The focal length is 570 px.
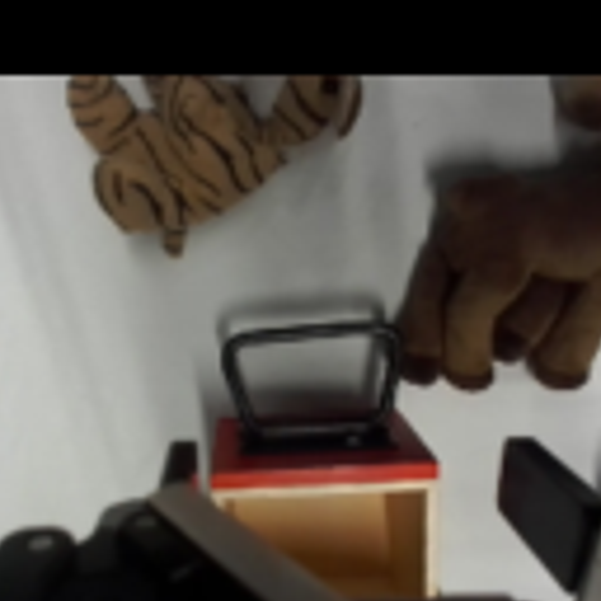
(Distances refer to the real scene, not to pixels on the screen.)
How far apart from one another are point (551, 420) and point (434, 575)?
0.462ft

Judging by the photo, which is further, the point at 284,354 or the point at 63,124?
the point at 284,354

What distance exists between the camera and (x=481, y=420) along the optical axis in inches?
15.13

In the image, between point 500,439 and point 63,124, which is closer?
point 63,124

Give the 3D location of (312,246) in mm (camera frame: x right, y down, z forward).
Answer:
(6, -31, 349)

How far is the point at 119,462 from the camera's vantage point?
36.9 centimetres

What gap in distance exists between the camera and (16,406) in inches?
13.91

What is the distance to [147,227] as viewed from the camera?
28.1 centimetres

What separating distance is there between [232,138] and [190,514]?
0.213 m

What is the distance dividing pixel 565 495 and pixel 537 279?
0.797 feet

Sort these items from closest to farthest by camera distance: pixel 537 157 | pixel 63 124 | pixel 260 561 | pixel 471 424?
pixel 260 561, pixel 63 124, pixel 537 157, pixel 471 424

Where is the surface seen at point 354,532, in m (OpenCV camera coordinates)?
(0.038, 0.162, 0.384)

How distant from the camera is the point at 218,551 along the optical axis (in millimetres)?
87

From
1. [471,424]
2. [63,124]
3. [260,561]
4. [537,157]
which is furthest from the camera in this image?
[471,424]

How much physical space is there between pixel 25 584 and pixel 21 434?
31.6 centimetres

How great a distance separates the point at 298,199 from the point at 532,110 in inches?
5.31

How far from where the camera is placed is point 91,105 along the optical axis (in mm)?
288

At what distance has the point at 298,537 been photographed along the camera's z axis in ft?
1.254

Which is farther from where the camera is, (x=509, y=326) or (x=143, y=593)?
(x=509, y=326)

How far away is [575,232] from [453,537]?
0.745 feet

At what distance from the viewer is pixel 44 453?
0.362 meters

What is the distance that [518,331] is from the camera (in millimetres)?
346

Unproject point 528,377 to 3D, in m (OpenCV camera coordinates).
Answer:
(0.145, 0.051, 0.380)
